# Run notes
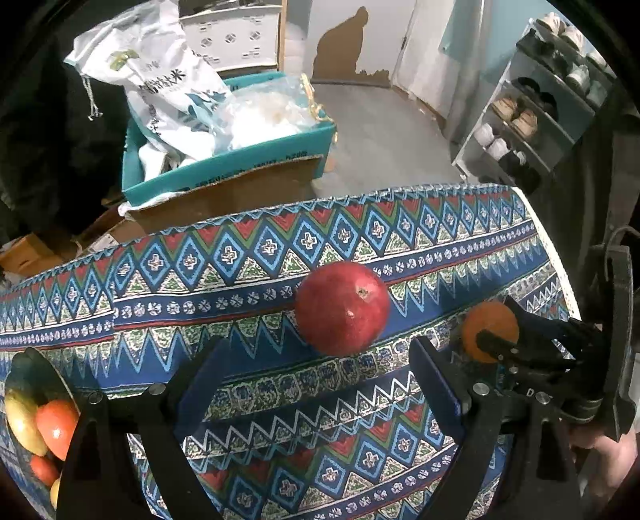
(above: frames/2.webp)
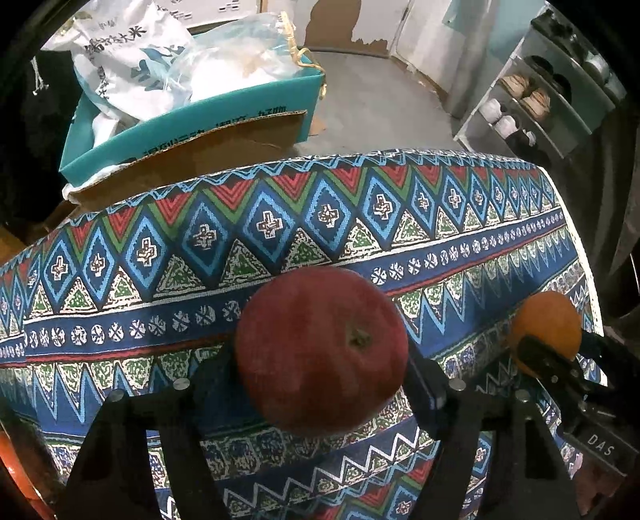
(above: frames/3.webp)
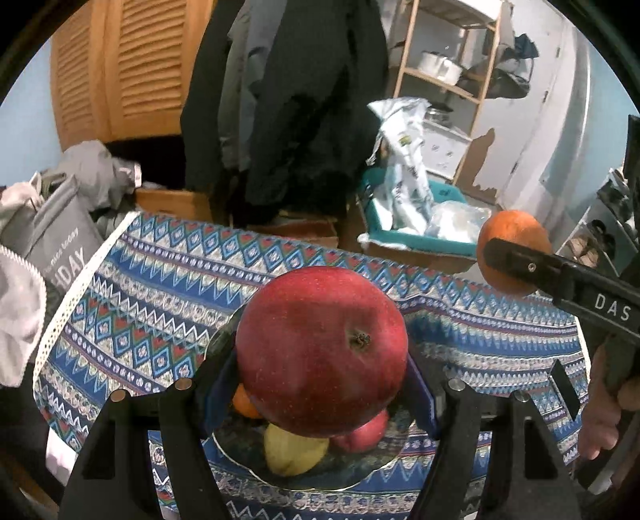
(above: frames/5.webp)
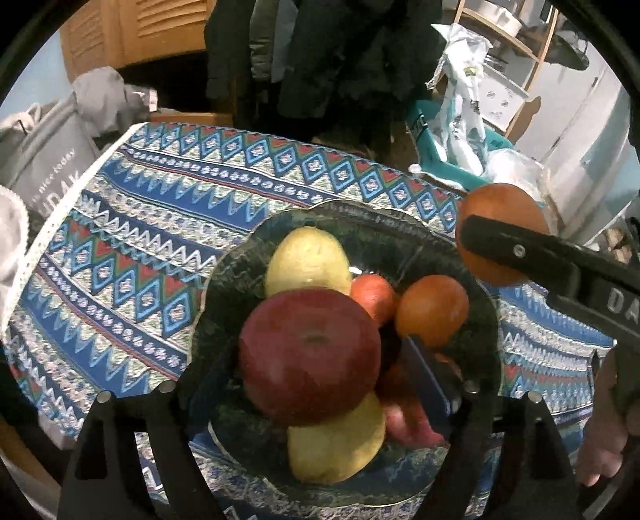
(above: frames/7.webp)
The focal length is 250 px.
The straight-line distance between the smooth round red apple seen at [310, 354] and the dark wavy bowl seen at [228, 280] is 11 centimetres.
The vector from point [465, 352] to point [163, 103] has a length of 100 centimetres.
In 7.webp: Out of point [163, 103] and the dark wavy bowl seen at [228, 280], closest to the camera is the dark wavy bowl seen at [228, 280].
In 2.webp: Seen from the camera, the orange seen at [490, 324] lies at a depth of 18 centimetres.
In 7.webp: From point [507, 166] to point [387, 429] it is 58 centimetres.
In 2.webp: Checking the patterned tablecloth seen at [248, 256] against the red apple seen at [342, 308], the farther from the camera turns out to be the patterned tablecloth.
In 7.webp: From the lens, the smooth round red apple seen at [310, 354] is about 9 centimetres away.
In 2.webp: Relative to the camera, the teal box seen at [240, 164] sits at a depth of 33 centimetres.
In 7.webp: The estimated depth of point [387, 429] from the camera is 14 centimetres.
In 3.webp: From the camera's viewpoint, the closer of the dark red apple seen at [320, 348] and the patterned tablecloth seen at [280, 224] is the dark red apple.
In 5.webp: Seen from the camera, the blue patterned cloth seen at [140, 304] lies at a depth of 30 centimetres.
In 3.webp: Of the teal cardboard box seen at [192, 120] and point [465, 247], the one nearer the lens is point [465, 247].
